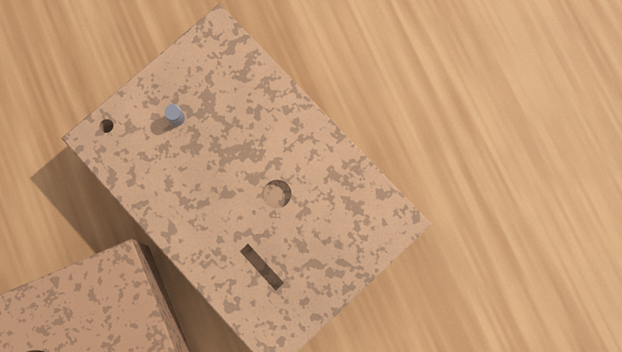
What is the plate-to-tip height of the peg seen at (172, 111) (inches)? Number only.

0.4

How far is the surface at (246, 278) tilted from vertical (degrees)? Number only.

90

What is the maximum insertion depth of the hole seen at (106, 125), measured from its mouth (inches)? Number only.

0.3

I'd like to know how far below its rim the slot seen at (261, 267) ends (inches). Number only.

0.2

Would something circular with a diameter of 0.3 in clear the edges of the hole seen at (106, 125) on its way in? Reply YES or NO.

NO

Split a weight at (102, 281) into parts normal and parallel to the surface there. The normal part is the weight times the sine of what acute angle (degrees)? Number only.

90

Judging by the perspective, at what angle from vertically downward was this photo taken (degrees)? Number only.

10

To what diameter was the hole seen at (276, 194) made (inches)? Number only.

0.4

